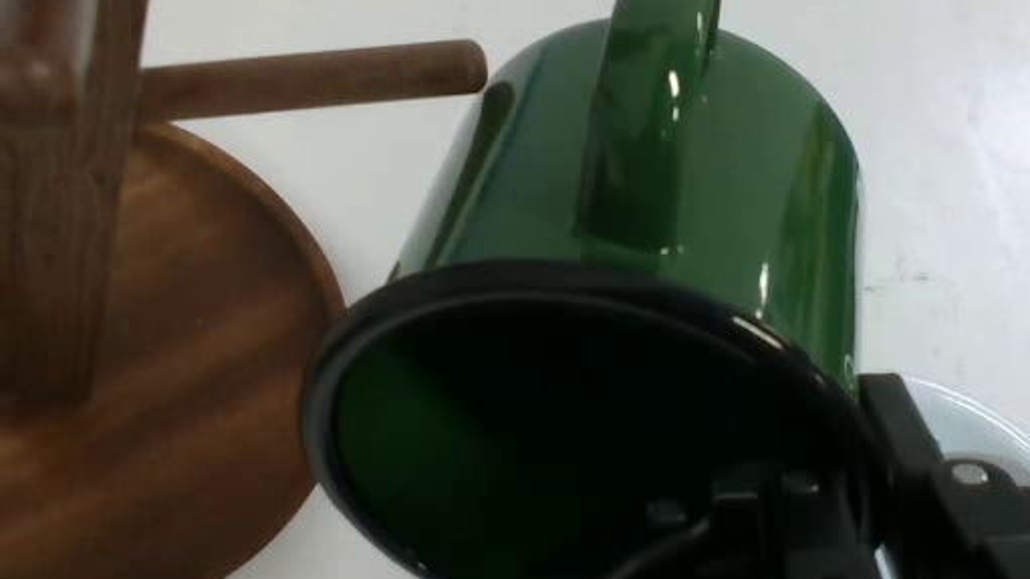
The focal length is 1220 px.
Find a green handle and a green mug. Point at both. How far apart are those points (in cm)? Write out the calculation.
Green handle: pixel (660, 41), depth ≈ 15.7 cm
Green mug: pixel (517, 362), depth ≈ 22.0 cm
Offset in the image plane ≈ 5.1 cm
Depth offset = 22.0 − 15.7 = 6.3 cm
Distance = √(offset in the image plane² + depth offset²) = √(5.1² + 6.3²) = 8.1 cm
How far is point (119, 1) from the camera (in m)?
0.176
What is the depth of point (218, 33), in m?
0.384
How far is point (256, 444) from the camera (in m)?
0.322
